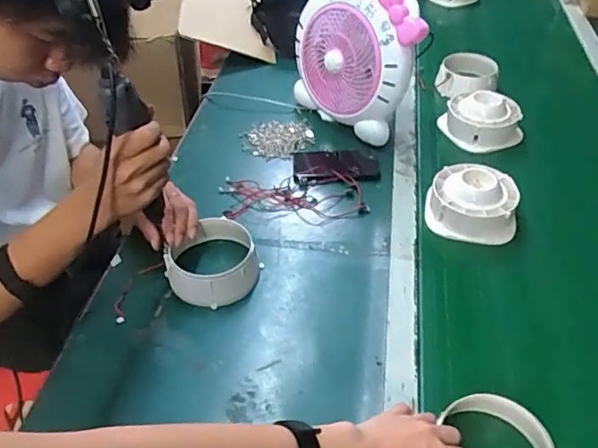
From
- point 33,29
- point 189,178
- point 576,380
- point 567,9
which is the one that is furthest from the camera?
point 567,9

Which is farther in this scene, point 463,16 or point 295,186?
point 463,16

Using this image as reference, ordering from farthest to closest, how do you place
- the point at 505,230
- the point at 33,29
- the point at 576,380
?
the point at 505,230 > the point at 576,380 > the point at 33,29

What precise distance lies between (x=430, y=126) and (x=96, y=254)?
2.231ft

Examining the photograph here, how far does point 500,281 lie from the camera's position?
30.89 inches

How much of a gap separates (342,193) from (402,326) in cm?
28.3

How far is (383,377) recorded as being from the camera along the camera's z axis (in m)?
0.643

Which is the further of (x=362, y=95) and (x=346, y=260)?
(x=362, y=95)

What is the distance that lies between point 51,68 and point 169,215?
0.234 m

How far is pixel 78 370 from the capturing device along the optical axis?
65.4cm

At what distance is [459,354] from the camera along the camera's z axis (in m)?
0.685

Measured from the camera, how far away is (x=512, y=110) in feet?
3.306

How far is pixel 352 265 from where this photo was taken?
30.62 inches

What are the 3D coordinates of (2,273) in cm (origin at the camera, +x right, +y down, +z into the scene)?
(-34.8, 5.8, 62.7)

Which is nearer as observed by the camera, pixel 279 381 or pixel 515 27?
pixel 279 381

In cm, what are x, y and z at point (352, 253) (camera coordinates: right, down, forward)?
(8.0, 4.4, 79.7)

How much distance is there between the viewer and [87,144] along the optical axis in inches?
38.88

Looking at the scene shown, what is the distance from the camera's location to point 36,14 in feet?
1.873

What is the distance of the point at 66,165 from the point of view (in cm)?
96.6

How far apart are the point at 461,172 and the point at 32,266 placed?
631mm

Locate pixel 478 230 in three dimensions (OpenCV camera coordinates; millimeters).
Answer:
(278, 10, 829)

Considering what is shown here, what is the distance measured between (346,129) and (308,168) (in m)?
0.151

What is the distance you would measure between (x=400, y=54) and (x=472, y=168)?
222 millimetres
